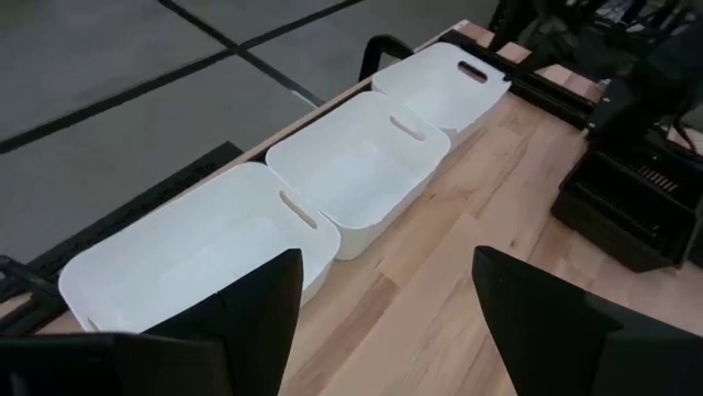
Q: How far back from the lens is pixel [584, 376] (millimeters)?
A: 60
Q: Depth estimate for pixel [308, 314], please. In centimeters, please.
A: 35.8
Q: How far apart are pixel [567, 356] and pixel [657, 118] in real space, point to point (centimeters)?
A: 68.7
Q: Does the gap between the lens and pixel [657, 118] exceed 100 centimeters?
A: no
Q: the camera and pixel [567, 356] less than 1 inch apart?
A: no
